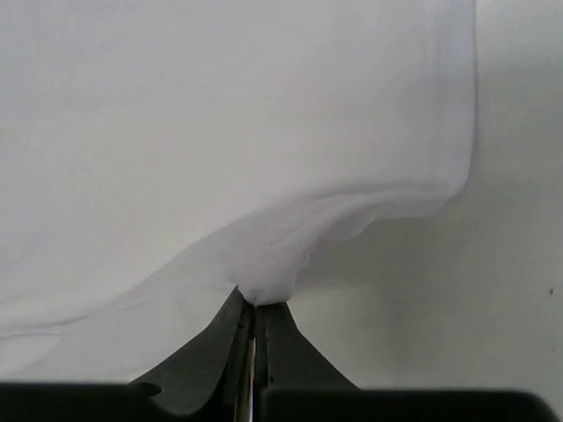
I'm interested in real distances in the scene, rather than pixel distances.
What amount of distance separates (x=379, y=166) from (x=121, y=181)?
113 millimetres

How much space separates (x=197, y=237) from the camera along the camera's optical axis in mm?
229

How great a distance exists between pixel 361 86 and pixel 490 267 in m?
0.088

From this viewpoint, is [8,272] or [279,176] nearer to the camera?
[279,176]

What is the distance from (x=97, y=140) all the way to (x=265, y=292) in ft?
0.419

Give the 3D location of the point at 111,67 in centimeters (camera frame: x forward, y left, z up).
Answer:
(21.0, 6.9, 5.8)

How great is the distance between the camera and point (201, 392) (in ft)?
0.232

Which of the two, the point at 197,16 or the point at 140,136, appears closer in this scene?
the point at 197,16

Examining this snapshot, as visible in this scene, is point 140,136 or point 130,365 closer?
point 140,136

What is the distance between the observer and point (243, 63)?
19.8 cm

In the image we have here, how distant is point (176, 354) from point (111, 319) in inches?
7.10

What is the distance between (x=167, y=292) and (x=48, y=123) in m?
0.092

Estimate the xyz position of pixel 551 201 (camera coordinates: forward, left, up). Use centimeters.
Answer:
(19.0, -10.1, 0.4)

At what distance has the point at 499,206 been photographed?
0.195 m

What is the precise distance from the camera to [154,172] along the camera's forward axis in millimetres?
222

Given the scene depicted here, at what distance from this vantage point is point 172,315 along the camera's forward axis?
0.802 feet

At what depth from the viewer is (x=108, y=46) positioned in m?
0.207

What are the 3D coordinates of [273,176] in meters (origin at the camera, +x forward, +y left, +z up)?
(0.211, 0.004, 0.014)

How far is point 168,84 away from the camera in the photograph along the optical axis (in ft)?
0.680

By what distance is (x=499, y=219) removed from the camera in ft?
0.644

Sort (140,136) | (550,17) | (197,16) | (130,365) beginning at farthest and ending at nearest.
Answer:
(130,365) → (140,136) → (197,16) → (550,17)

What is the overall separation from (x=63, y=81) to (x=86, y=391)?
211 millimetres

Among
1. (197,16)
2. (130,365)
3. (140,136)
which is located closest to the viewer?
(197,16)
